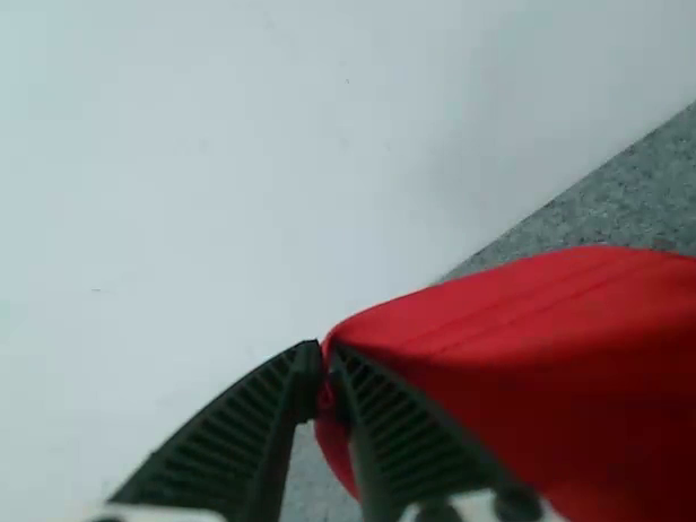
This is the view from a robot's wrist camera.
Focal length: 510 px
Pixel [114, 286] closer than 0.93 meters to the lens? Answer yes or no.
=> Yes.
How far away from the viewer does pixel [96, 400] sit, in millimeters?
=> That's 434 millimeters.
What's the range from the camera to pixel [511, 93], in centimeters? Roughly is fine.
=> Roughly 38 centimeters.
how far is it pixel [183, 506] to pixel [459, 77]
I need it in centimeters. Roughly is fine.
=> Around 34 centimeters, point to point.
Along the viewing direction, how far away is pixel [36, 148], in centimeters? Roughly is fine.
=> Approximately 32 centimeters.
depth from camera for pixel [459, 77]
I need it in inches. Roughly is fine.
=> Looks like 14 inches.
